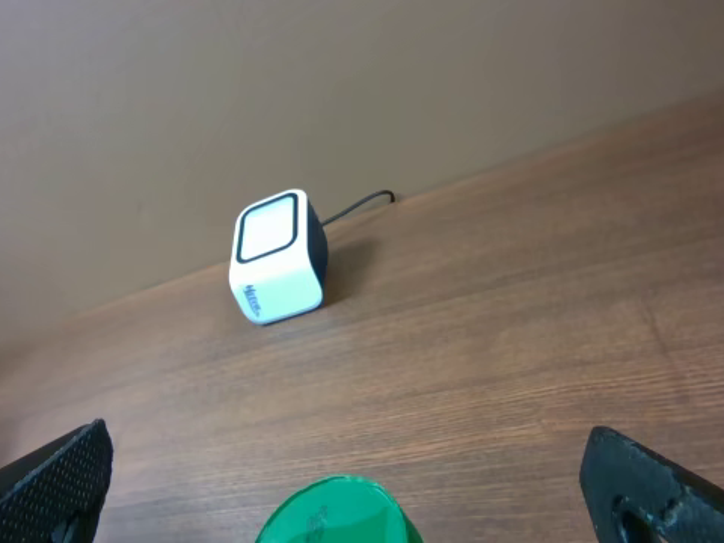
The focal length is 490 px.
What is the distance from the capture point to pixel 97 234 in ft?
2.316

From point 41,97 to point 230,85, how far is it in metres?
0.251

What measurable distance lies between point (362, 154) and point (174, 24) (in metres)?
0.257

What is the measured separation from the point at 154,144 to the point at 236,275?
260mm

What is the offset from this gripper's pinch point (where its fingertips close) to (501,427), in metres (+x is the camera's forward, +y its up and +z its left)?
(0.193, -0.057, -0.085)

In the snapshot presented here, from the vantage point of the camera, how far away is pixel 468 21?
0.509 meters

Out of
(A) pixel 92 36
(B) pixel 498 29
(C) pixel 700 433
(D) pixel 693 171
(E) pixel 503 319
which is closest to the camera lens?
(C) pixel 700 433

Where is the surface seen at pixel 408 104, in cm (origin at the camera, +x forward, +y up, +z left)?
(56.2, 19.1, -5.2)

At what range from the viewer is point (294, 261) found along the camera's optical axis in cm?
46.2

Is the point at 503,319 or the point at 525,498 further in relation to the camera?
the point at 503,319

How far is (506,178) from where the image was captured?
1.801ft

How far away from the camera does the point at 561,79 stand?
53.0cm

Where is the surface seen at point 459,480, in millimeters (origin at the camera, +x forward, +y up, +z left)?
(272, -116, -54)

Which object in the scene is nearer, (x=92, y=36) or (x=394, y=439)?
(x=394, y=439)

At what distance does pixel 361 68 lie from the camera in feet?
1.787

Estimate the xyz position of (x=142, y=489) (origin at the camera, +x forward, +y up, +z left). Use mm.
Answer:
(371, -168, 170)

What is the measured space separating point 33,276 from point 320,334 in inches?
23.06

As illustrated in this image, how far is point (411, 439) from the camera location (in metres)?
0.307

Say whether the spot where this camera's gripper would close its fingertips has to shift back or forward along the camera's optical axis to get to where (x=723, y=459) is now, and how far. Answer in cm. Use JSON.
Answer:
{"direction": "forward", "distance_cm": 13.2}

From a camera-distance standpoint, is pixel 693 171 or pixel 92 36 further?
pixel 92 36

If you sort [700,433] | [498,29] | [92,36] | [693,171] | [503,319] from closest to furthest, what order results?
[700,433] → [503,319] → [693,171] → [498,29] → [92,36]

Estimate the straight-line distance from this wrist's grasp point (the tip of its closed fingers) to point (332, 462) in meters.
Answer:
0.241

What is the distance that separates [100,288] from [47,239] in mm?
106

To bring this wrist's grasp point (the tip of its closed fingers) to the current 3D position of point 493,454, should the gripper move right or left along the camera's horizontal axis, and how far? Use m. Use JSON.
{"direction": "right", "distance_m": 0.077}

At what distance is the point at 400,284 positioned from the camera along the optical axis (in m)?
0.460

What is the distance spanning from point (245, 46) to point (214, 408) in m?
0.392

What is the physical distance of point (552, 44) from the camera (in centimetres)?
51.3
